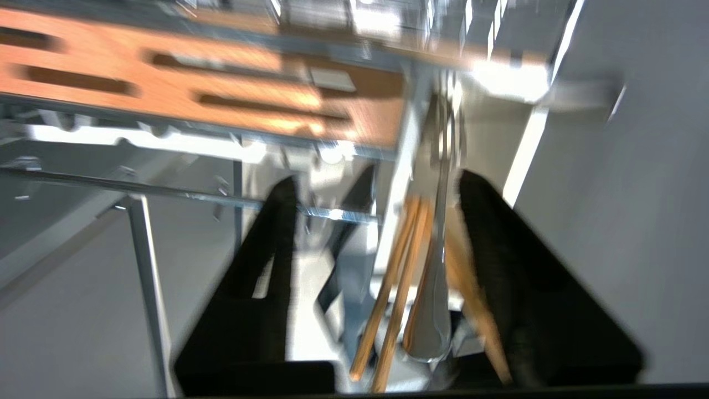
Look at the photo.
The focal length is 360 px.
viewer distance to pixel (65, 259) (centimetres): 31.2
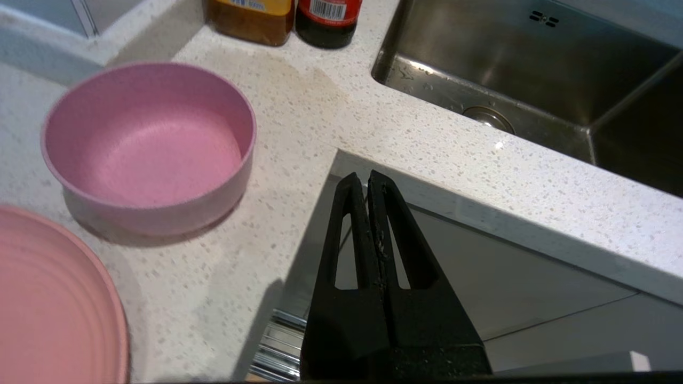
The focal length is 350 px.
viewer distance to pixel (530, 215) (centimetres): 29.7
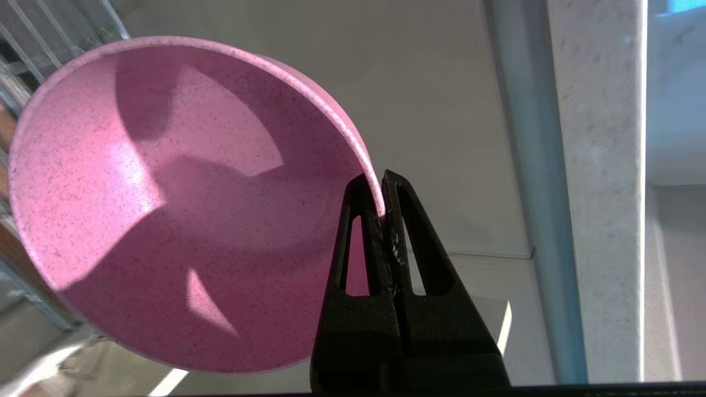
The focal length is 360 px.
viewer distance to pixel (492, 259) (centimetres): 31.7
